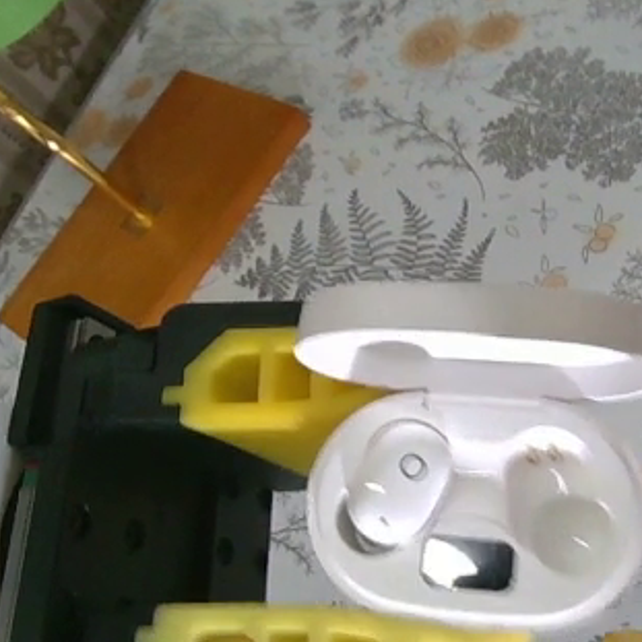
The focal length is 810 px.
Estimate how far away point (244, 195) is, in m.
0.493
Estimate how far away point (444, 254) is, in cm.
43.3
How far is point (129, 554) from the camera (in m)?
0.165
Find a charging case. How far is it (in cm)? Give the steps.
Location: (477, 576)
Opposite edges: (323, 446), (636, 464)
Apparent size = √((636 - 323)² + (464 - 446)²) = 314 px
Actual size ≈ 5.5 cm
Distance from the camera = focal length × actual size / apparent size = 810 × 5.5 / 314 = 14.2 cm
